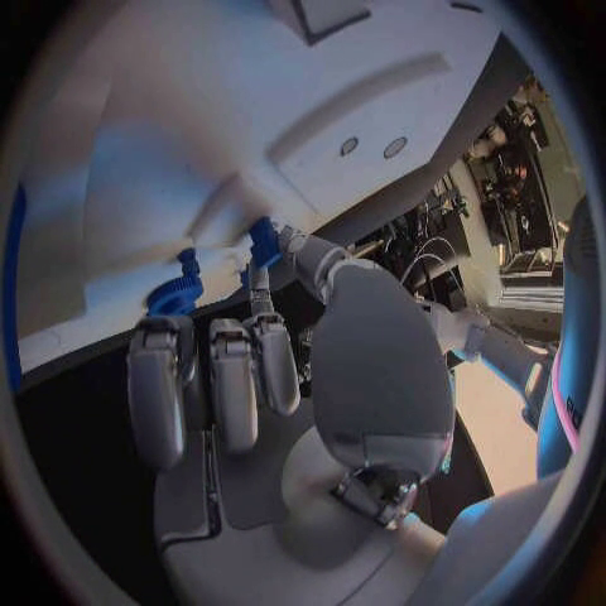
Which one is closer up, the spot at pixel x=182, y=177 or the spot at pixel x=258, y=186?
Answer: the spot at pixel x=182, y=177
how far is the spot at pixel x=258, y=186 from the spot at pixel x=182, y=177 in real life
Spell it out.
Answer: forty-five millimetres
distance the spot at pixel x=355, y=124 and the spot at pixel x=316, y=191
Spell it out.
Answer: fifty-five millimetres
how far behind the spot at pixel x=355, y=124, depth-wise, is the spot at pixel x=316, y=191? Spell it out.
Answer: fifty-two millimetres
What's the 3D distance the spot at pixel x=292, y=169 to the spot at pixel x=365, y=131? Spell it out.
Answer: forty-seven millimetres
Report the depth value at the spot at pixel x=215, y=229. Spell it out.
Answer: ninety-eight millimetres
